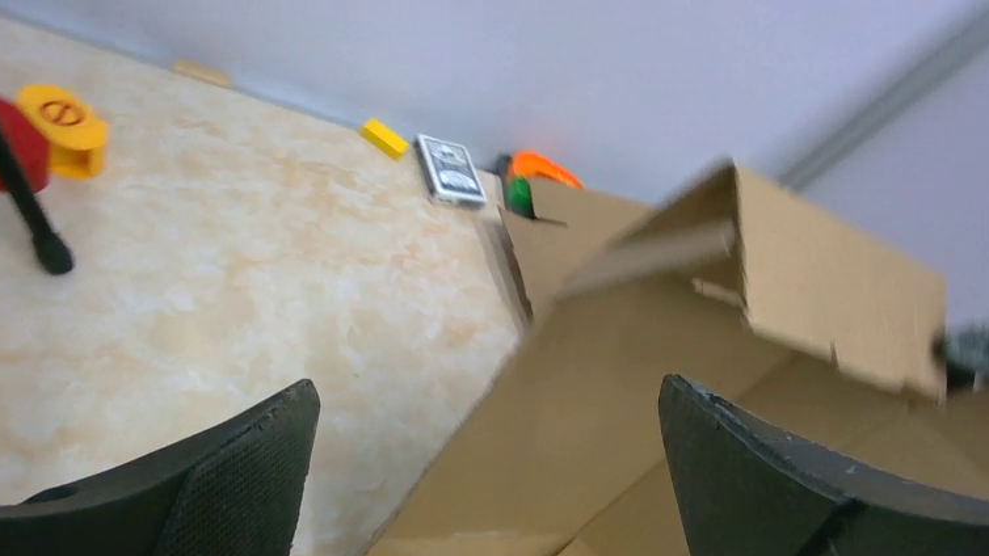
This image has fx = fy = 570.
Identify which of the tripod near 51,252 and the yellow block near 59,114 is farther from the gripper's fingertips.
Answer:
The yellow block.
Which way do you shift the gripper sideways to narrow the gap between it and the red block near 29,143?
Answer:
Left.
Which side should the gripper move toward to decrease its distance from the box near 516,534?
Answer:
Right.
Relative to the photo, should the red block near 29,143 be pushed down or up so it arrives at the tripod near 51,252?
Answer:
Down.
